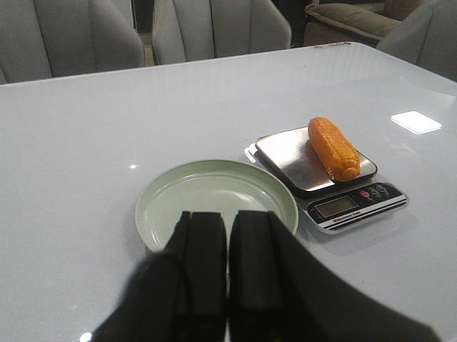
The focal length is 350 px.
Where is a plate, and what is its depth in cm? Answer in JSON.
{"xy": [224, 187], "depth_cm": 49.6}
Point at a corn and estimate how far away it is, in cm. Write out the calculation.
Position in the image: (337, 153)
Edge pixels: (319, 157), (347, 140)
Span in pixels = √((347 - 319)² + (157 - 140)²) = 33 px
True span ≈ 4.3 cm
Distance from the camera = focal length × true span / span in pixels = 350 × 4.3 / 33 = 45.6 cm
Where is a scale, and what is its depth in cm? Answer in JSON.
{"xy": [337, 206], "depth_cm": 44.7}
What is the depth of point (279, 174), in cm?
48.2
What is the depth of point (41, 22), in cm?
99.3
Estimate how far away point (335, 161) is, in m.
0.45
